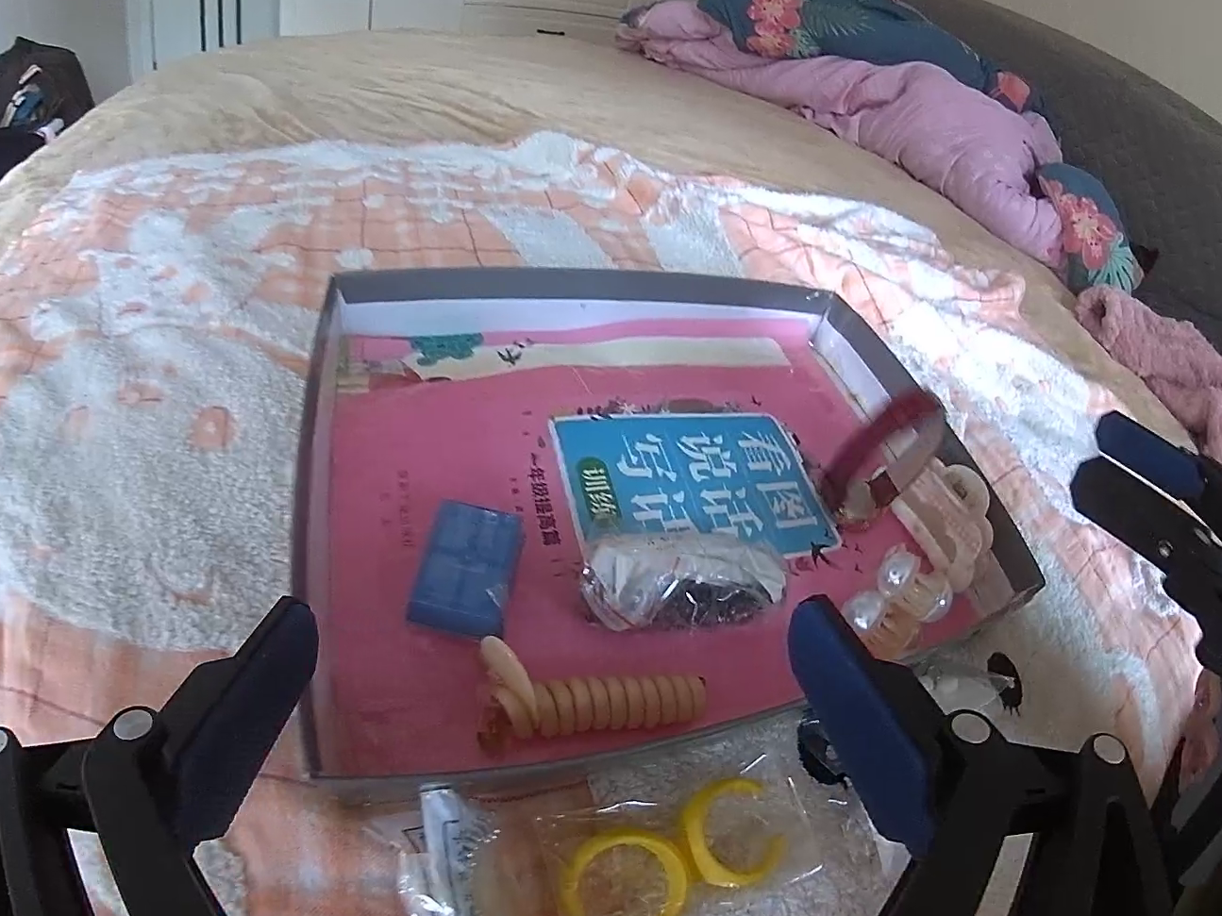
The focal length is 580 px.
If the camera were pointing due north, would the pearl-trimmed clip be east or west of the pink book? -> east
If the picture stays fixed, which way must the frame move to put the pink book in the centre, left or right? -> left
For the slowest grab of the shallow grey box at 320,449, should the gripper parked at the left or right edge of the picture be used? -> right
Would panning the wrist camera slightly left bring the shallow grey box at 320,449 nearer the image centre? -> yes
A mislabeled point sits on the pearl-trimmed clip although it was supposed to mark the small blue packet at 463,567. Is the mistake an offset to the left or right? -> right
